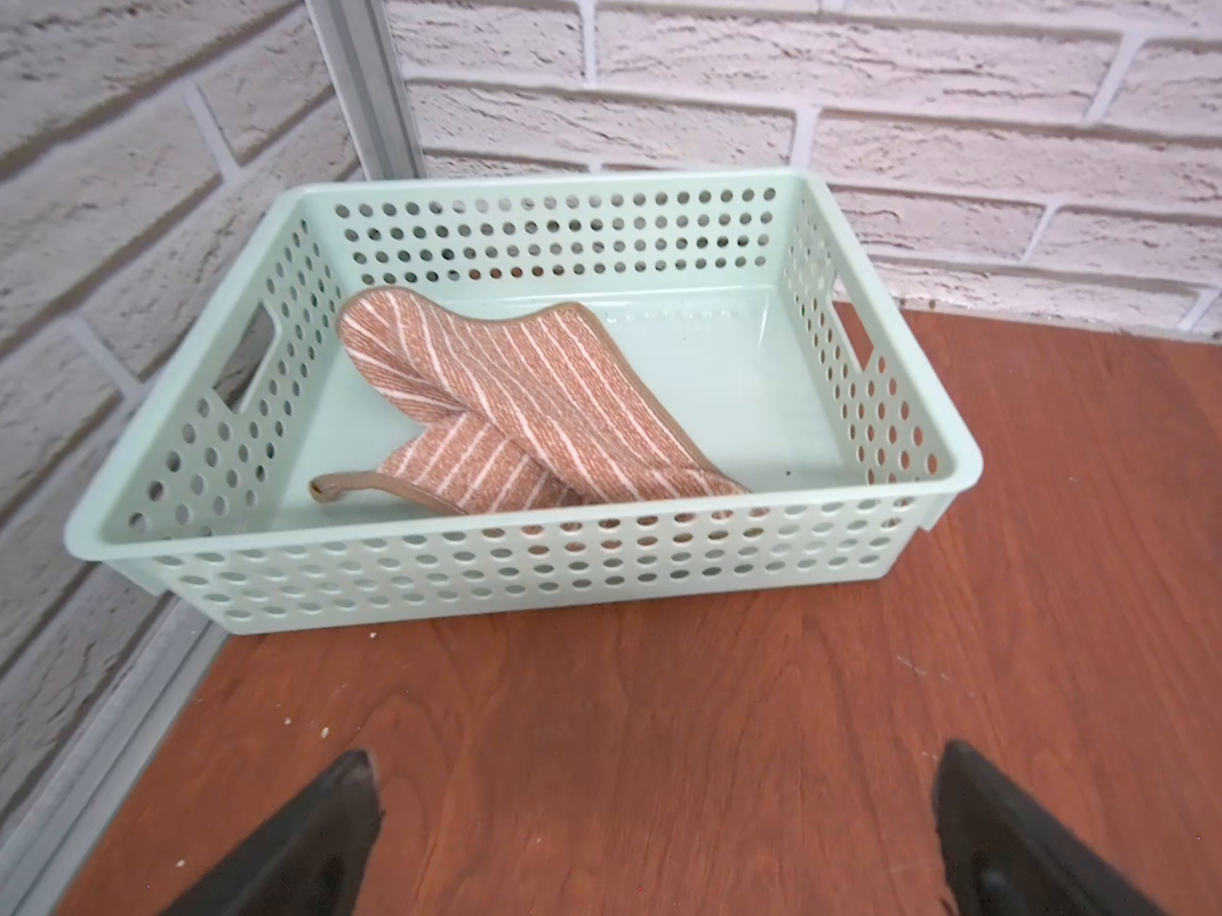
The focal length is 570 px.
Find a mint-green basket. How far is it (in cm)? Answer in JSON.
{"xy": [709, 264], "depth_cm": 40.6}
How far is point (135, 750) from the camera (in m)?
0.258
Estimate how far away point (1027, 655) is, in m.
0.259
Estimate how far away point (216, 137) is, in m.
0.298
